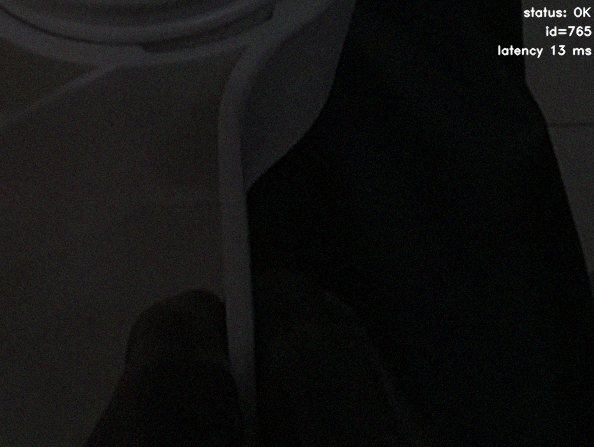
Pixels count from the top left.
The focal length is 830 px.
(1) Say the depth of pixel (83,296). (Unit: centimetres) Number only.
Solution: 14.2
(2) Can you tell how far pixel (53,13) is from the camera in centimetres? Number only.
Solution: 10.9
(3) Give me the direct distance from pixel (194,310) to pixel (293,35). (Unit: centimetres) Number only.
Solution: 4.9
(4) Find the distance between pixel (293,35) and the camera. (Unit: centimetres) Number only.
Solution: 11.5
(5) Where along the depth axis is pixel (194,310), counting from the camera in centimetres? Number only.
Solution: 8.1
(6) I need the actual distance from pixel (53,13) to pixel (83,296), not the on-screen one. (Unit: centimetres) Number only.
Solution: 5.3
